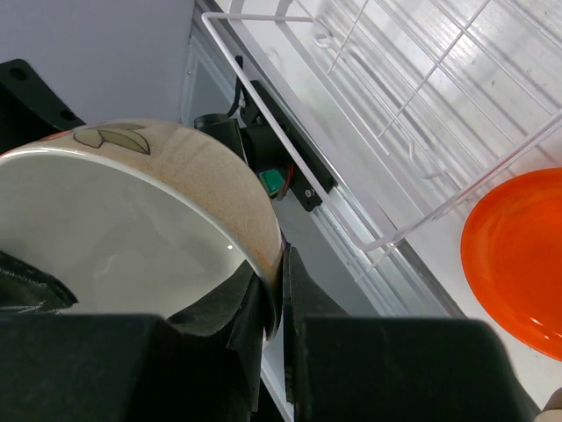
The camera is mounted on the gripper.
1. I need to line up with the orange-red plate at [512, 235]. How far sideways? Answer in millimeters.
Maybe 185 millimeters to the right.
2. fingers to the cream brown-banded cup at [141, 213] how far
Answer in millimeters.
Roughly 65 millimeters.
3. Tell me the along-axis distance from the gripper's tips to the orange-red plate. Answer in millimeters.
80 millimeters along the approach axis.
